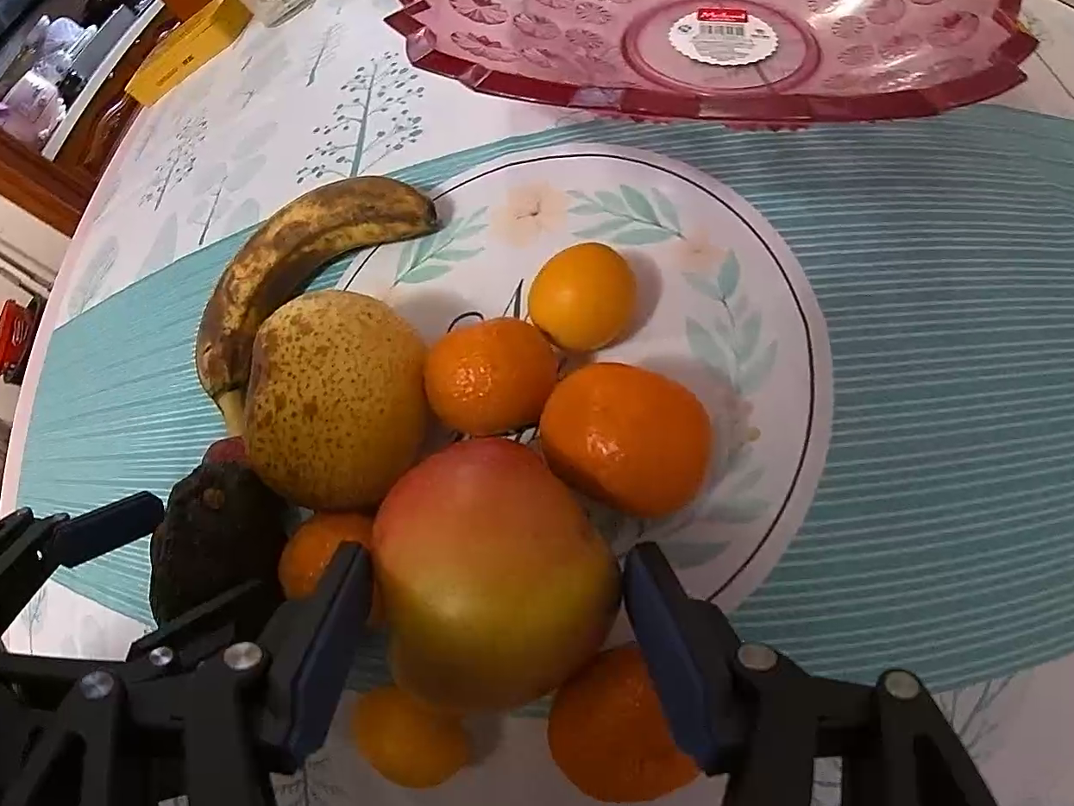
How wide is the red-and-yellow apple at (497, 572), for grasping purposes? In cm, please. Roughly 5.0cm.
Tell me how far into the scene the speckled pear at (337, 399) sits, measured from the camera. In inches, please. It's 5.5in away.
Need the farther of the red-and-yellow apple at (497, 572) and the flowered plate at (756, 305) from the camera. The flowered plate is deeper.
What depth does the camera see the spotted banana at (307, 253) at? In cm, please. 21.6cm from the camera.
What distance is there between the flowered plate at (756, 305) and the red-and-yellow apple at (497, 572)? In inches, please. I'd say 4.8in.
